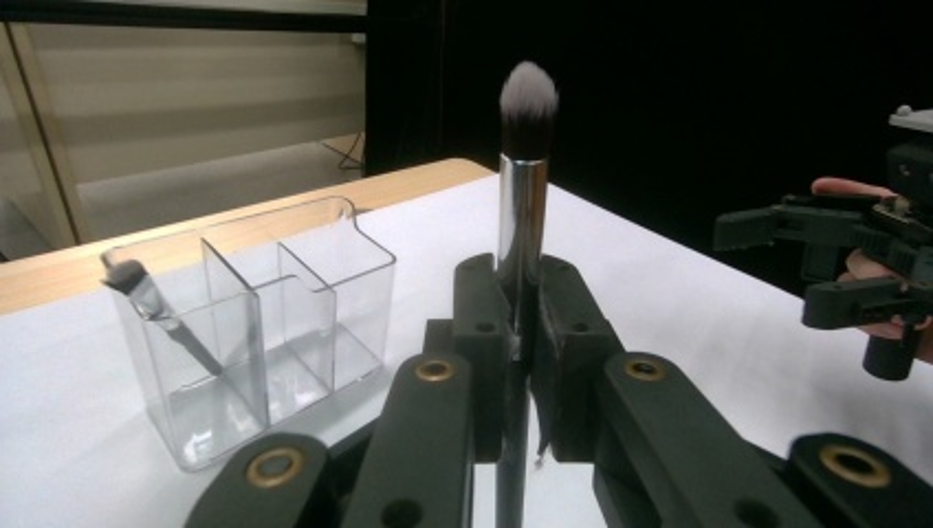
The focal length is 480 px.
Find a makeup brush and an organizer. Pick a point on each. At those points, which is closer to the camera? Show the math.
Makeup brush: pixel (529, 93), depth ≈ 7.6 cm
Organizer: pixel (260, 295), depth ≈ 21.3 cm
Compare the depths: 7.6 < 21.3
Closer: makeup brush
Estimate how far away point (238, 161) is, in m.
2.022
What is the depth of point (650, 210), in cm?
111.6
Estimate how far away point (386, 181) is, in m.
0.614
